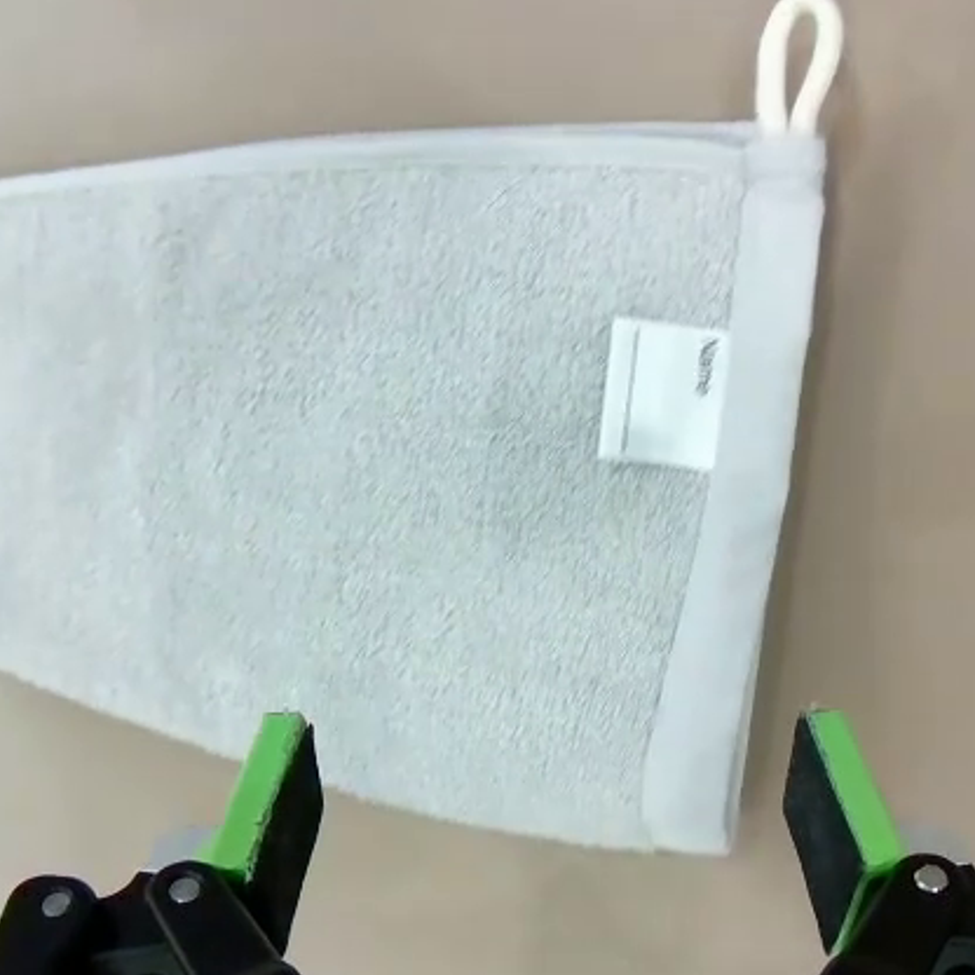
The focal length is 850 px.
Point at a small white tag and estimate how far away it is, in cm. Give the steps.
Location: (669, 369)
Edge pixels: (657, 463), (672, 325)
Size in the image = √((672 - 657)² + (463 - 325)²) = 139 px
Real size ≈ 3.1 cm
Distance from the camera = focal length × real size / size in the image = 850 × 3.1 / 139 = 19.0 cm
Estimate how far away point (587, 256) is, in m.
0.191
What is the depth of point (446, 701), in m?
0.220
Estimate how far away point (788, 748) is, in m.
0.196
